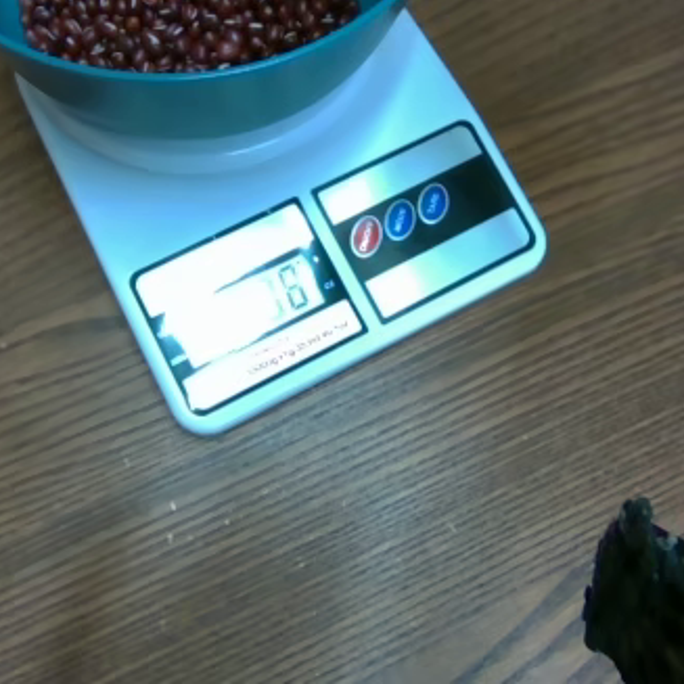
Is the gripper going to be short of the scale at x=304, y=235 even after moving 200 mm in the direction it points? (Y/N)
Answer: N
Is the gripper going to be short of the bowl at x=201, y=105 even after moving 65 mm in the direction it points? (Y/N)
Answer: Y
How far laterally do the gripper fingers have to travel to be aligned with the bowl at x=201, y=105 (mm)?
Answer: 22 mm left, roughly.
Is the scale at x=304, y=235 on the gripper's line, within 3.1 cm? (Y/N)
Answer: Y
